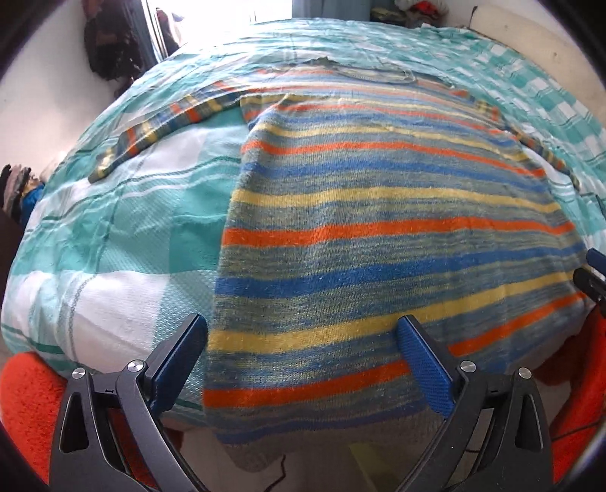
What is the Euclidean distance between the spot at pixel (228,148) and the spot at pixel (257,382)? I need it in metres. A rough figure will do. 0.18 metres
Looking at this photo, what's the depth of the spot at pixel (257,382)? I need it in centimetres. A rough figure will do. 9 centimetres
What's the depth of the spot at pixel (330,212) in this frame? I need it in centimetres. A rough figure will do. 13 centimetres
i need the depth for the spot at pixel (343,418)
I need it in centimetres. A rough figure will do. 9 centimetres
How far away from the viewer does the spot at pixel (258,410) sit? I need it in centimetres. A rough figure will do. 9 centimetres
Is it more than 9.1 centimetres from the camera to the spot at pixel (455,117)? Yes
